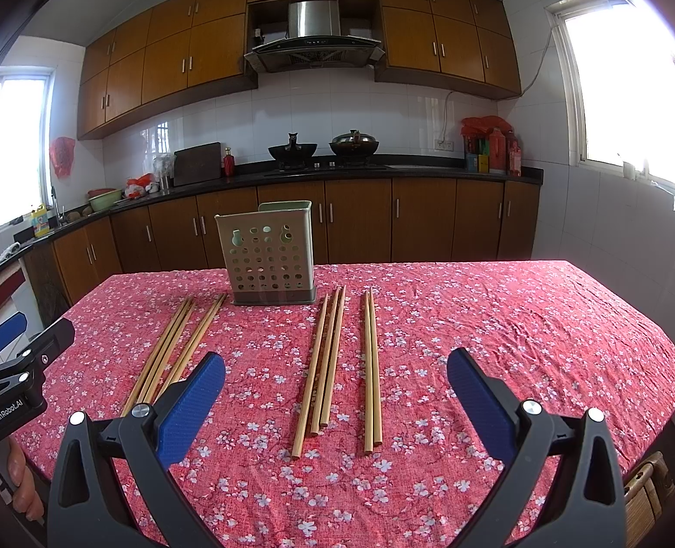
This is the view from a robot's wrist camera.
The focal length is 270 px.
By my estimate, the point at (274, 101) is 1.7 m from the camera.
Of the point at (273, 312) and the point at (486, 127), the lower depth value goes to the point at (273, 312).
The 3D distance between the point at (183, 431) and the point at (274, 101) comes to 2.1 m.
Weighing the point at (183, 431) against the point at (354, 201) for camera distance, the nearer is the point at (183, 431).
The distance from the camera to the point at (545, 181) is 1.4 m.
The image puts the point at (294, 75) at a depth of 1.6 m.
